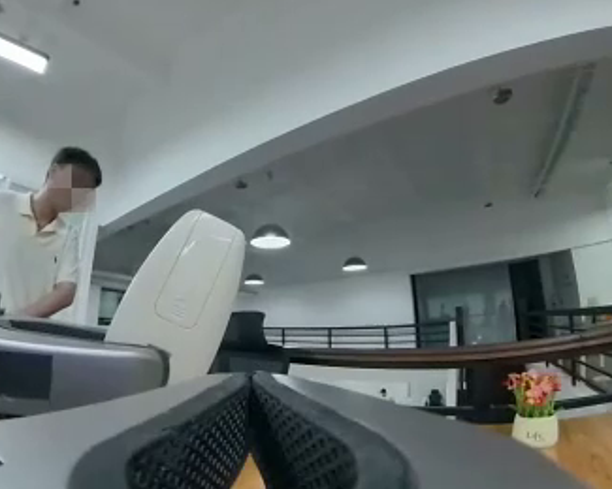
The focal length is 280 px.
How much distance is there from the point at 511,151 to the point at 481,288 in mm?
3411

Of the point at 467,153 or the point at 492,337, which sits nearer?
the point at 467,153

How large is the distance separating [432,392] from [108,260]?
26.359 feet

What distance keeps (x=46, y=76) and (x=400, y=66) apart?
3920 mm

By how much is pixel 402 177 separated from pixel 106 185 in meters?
4.643

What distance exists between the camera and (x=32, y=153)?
253.8 cm

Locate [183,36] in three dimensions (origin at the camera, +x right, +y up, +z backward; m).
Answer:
(-1.217, 2.228, -2.398)

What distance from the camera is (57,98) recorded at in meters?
2.567

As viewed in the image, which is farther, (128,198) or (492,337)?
(492,337)

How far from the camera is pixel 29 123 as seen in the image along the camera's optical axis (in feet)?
8.242

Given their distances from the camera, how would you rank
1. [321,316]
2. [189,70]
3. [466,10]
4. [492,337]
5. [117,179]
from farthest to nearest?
[321,316], [492,337], [117,179], [189,70], [466,10]

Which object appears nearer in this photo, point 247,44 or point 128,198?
point 247,44

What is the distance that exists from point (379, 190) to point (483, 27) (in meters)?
4.070

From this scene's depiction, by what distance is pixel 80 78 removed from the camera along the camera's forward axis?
8.095 ft

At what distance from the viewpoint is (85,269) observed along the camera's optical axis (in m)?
2.778

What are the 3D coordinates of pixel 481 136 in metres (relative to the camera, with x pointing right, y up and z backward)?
(2.616, 1.528, -3.840)

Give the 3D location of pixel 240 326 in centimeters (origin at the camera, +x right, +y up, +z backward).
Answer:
(-31.8, -41.2, -136.5)

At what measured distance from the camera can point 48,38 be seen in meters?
1.886

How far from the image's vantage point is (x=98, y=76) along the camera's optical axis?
8.315 feet

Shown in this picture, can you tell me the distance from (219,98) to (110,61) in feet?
5.542

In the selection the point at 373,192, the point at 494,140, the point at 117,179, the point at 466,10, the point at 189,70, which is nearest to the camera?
the point at 466,10

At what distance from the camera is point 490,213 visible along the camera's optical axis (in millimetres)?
5861

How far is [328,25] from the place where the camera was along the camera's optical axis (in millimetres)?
1788
